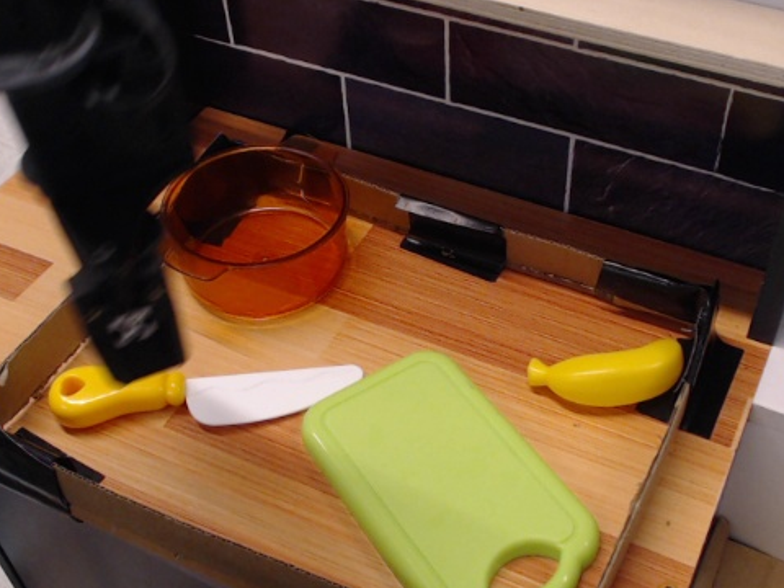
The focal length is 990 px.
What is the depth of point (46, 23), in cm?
25.9
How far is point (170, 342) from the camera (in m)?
0.327
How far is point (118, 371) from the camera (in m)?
0.321
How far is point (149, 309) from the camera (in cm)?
30.2
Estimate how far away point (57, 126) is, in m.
0.281
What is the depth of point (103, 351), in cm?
31.0
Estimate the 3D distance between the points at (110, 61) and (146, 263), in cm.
5.9
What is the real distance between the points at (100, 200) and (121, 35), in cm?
4.9
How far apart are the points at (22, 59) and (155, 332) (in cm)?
9.5
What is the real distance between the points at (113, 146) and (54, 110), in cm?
2.0
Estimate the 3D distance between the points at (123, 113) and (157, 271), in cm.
4.7
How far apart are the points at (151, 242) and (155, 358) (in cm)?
6.2
